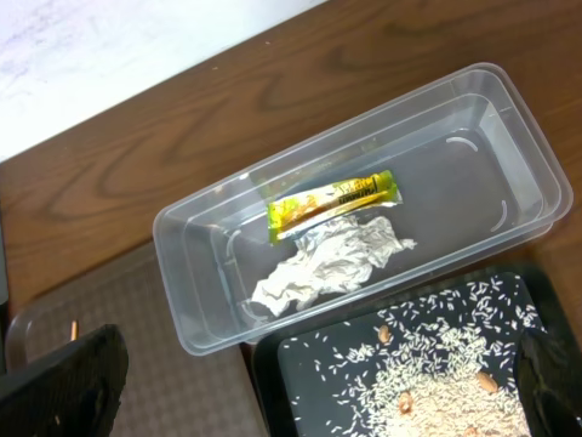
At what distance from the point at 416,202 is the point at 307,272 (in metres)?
0.128

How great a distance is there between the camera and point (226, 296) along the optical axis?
1.372ft

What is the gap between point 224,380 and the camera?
420 millimetres

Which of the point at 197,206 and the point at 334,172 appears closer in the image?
the point at 197,206

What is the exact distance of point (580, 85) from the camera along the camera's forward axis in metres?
0.357

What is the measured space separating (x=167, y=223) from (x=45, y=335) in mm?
277

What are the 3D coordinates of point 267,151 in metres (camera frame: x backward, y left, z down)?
(-0.453, 0.026, -0.077)

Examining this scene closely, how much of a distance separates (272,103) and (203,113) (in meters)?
0.091

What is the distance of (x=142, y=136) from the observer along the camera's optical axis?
0.516 metres

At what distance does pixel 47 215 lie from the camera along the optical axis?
54.4cm

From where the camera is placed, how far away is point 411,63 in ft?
1.364

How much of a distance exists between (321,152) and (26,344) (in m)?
0.443

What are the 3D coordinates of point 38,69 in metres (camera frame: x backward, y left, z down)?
(-0.453, 0.281, -0.166)

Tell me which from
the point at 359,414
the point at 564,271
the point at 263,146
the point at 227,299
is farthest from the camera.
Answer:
the point at 263,146

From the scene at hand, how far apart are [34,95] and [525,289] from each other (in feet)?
1.897

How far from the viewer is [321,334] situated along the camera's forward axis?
0.394 m

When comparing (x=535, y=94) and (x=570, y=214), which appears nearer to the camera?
(x=570, y=214)

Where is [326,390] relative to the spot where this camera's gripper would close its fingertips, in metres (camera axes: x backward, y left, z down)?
(-0.289, -0.030, 0.134)

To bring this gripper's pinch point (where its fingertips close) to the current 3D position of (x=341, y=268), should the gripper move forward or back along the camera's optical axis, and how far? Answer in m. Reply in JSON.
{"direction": "forward", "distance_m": 0.279}

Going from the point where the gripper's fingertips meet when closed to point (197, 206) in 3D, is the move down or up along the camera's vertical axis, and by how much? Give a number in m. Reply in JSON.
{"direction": "up", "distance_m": 0.045}

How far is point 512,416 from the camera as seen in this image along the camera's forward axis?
1.067 feet

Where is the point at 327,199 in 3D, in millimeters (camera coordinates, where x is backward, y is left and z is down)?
(-391, -37, -19)

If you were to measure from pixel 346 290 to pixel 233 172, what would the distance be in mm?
194

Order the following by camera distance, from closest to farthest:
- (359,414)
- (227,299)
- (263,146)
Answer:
(359,414) < (227,299) < (263,146)

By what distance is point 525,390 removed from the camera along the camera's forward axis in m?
0.085

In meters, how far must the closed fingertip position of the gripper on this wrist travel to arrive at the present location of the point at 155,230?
0.294
